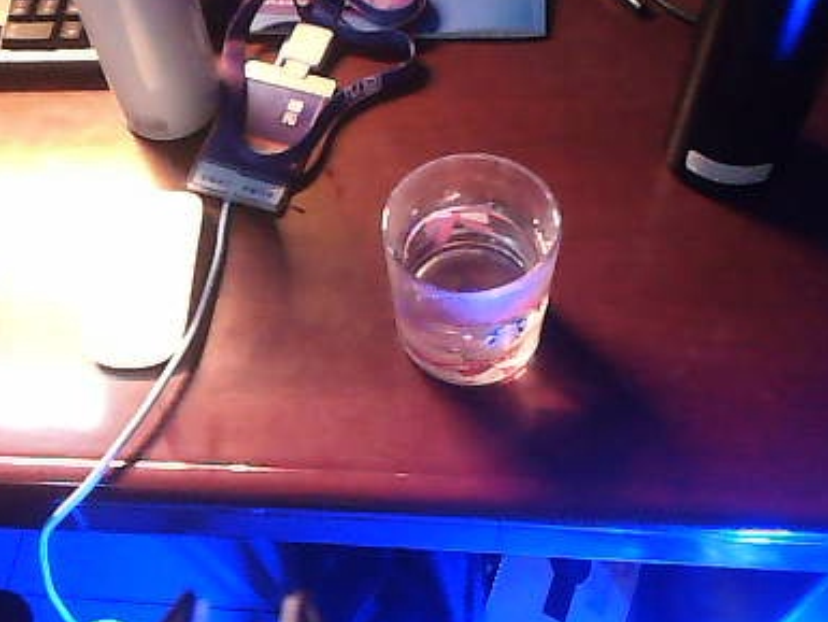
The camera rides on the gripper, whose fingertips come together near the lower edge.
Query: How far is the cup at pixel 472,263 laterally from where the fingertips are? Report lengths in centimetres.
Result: Right 6.9 centimetres
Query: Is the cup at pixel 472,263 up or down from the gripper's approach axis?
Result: Down
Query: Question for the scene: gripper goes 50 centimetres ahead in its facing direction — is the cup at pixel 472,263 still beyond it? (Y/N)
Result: N
